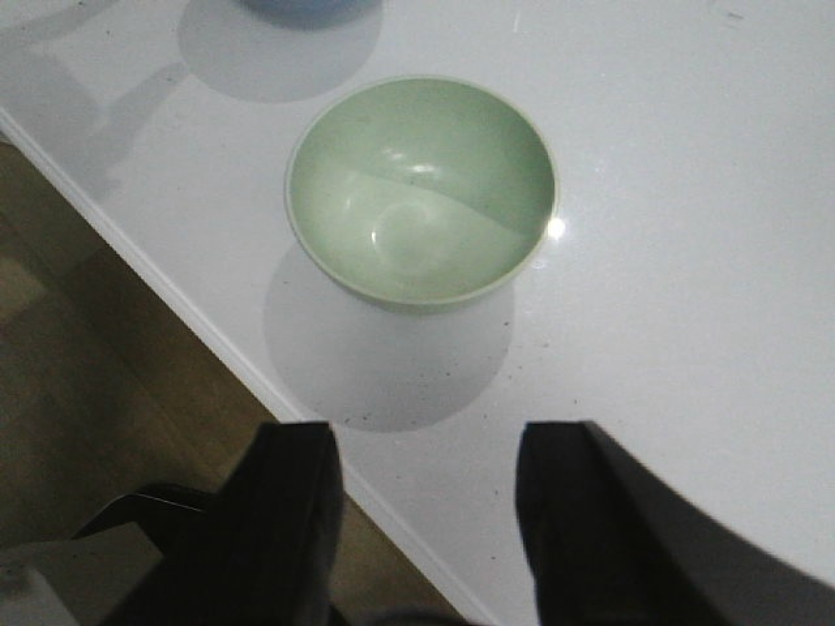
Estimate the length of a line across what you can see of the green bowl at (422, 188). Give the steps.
Physical size ~ 12.8 cm
Edges: (287, 191), (555, 191)
Apparent size = 555 - 287 = 268 px
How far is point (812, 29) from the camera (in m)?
0.445
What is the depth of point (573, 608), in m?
0.075
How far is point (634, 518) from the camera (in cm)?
8.3
